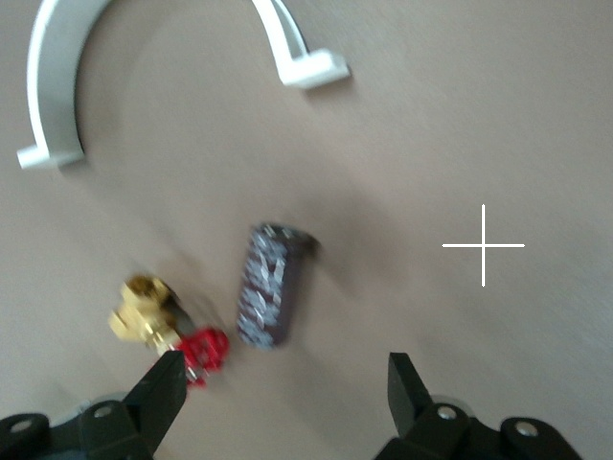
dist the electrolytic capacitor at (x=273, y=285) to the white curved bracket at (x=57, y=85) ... 0.175 m
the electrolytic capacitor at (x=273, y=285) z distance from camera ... 0.186 m
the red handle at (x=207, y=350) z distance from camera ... 0.205 m
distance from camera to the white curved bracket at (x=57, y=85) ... 0.216 m
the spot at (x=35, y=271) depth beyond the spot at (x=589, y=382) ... 0.092 m
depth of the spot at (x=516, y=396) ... 0.190 m
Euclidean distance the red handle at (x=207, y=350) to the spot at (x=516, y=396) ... 0.165 m
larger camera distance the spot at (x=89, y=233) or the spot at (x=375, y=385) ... The spot at (x=89, y=233)
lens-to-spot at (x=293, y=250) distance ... 0.186 m
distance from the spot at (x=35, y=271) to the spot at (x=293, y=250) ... 0.211 m
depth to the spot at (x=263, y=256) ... 0.183 m
